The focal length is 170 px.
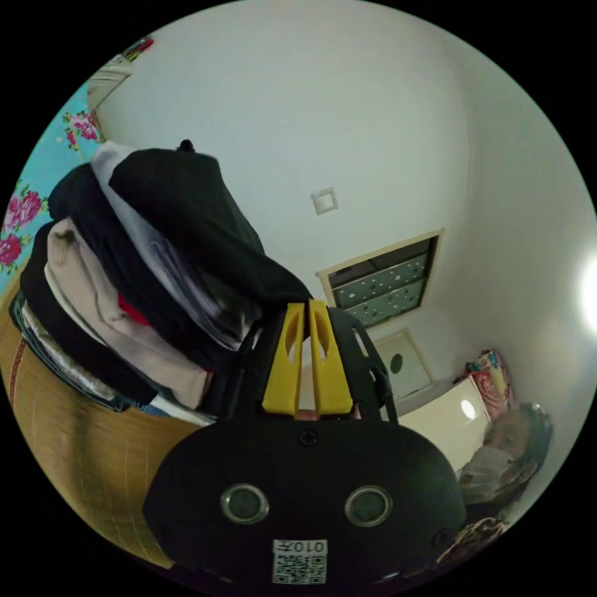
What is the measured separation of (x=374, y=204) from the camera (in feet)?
4.935

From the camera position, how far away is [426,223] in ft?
5.521

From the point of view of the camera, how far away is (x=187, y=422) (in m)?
0.473
